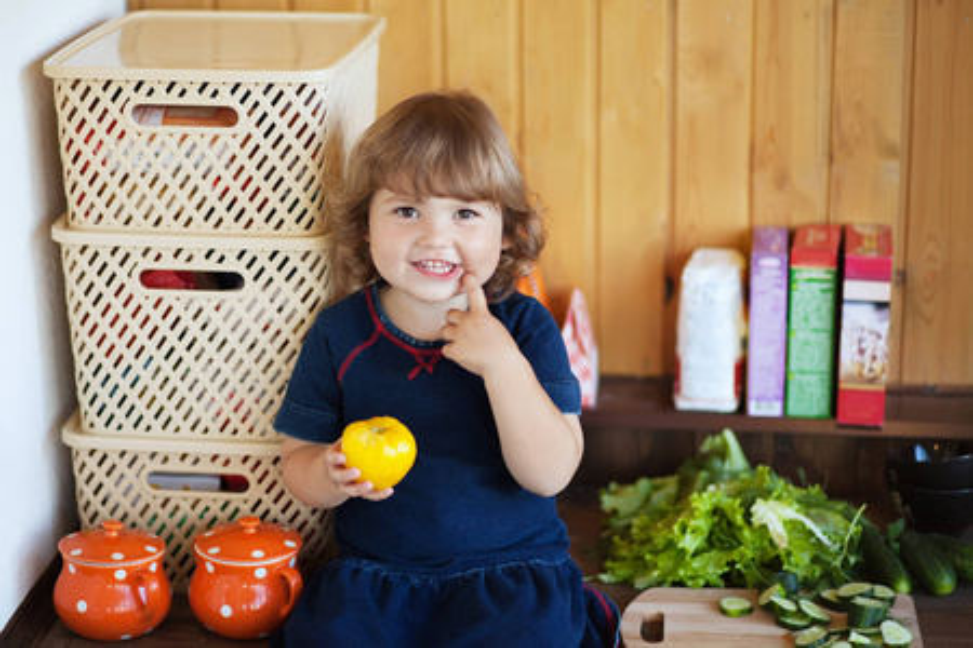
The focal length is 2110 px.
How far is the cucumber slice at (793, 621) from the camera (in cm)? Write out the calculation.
Endpoints: (777, 623), (810, 619)
True size ≈ 2.9 cm
Apparent size = √((810 - 777)² + (623 - 619)²) = 33 px
Depth = focal length · true size / apparent size = 2110 · 2.9 / 33 = 185.4 cm
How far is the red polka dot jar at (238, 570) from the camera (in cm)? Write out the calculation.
Endpoints: (245, 516), (245, 640)
True size ≈ 11.0 cm
Apparent size = 640 - 516 = 124 px
Depth = focal length · true size / apparent size = 2110 · 11.0 / 124 = 187.2 cm
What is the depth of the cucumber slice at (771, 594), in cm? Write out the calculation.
Endpoints: (757, 604), (785, 590)
True size ≈ 2.8 cm
Apparent size = √((785 - 757)² + (604 - 590)²) = 31 px
Depth = focal length · true size / apparent size = 2110 · 2.8 / 31 = 190.6 cm
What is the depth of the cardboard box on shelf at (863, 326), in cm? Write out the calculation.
Endpoints: (870, 224), (859, 427)
True size ≈ 20.0 cm
Apparent size = √((870 - 859)² + (427 - 224)²) = 203 px
Depth = focal length · true size / apparent size = 2110 · 20.0 / 203 = 207.9 cm
